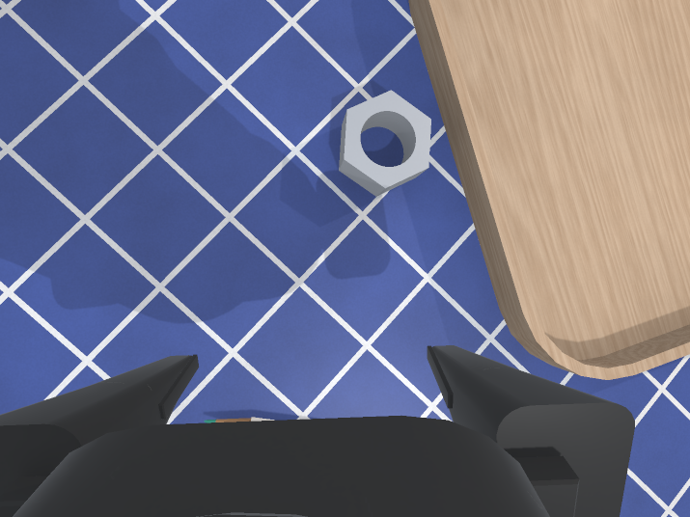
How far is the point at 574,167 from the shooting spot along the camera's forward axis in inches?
7.00

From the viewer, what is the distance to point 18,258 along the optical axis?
0.152 meters

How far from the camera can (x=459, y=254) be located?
17.3 cm

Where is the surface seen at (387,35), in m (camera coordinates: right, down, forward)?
(0.018, -0.093, 0.172)

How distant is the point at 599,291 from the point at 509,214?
0.052 meters

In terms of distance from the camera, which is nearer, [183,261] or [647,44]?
[183,261]

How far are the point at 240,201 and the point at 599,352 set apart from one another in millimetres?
163

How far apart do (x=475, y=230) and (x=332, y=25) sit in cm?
10.3

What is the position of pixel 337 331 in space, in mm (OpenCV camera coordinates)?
(-3, 29, 165)

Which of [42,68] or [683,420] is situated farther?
[683,420]

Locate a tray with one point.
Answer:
(575,167)

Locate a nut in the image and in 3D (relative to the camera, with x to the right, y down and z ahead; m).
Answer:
(396, 122), at (0.020, -0.053, 0.161)

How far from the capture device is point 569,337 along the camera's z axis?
175 millimetres

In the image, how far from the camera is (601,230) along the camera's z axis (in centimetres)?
17.8

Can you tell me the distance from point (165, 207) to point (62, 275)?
0.044 metres

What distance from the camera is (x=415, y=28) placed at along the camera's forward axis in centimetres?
17.3

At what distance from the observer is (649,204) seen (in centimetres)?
18.2

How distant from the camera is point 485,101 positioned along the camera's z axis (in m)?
0.174
